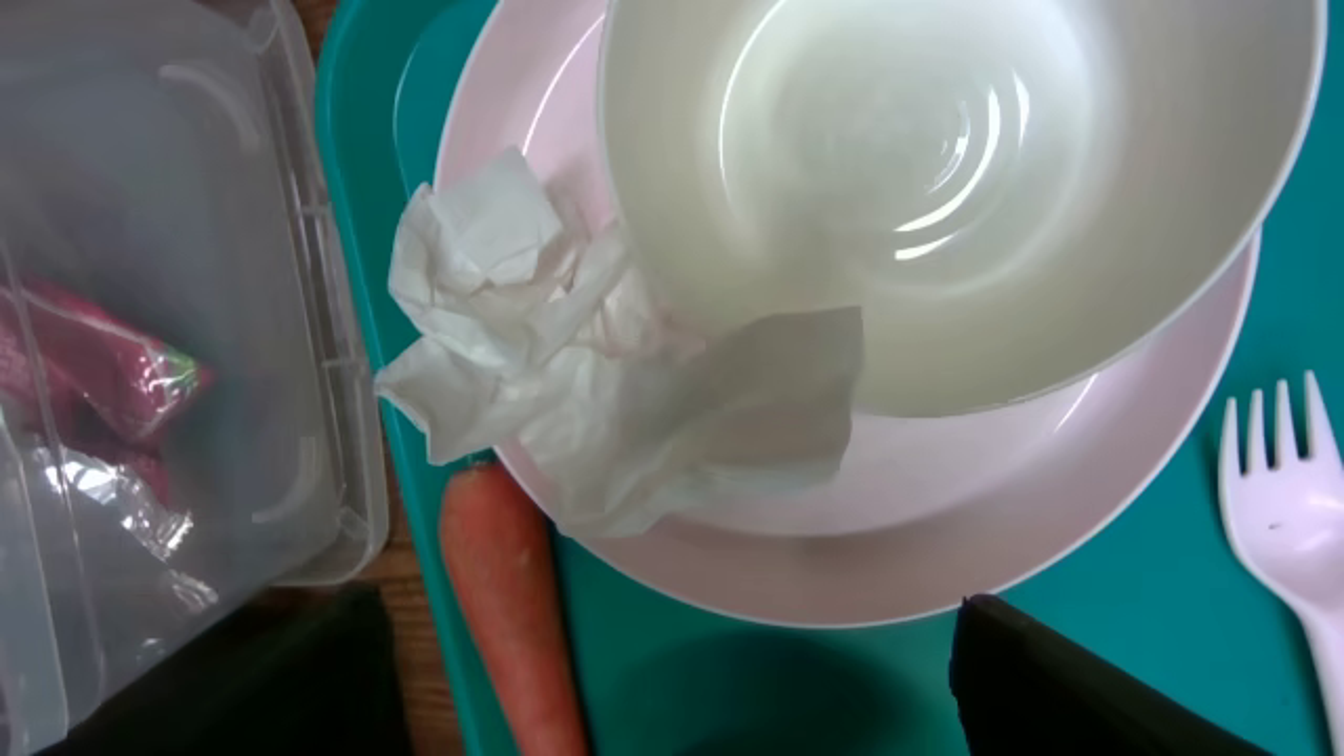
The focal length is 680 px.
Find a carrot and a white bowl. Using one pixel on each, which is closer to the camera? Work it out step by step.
Carrot: pixel (492, 526), depth ≈ 18.7 cm
White bowl: pixel (992, 169), depth ≈ 15.9 cm
Comparison: 15.9 < 18.7
Closer to the camera: white bowl
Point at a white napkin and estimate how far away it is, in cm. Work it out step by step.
Pixel: (668, 423)
Edge pixels: (391, 271), (831, 476)
Span in pixels = √((831 − 391)² + (476 − 271)²) = 485 px
Physical span ≈ 9.5 cm
Distance = focal length × physical span / span in pixels = 680 × 9.5 / 485 = 13.3 cm
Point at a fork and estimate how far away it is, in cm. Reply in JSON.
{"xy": [1282, 496], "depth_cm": 15.5}
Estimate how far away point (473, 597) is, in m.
0.191
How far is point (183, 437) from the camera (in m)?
0.222
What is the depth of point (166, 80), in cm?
21.2
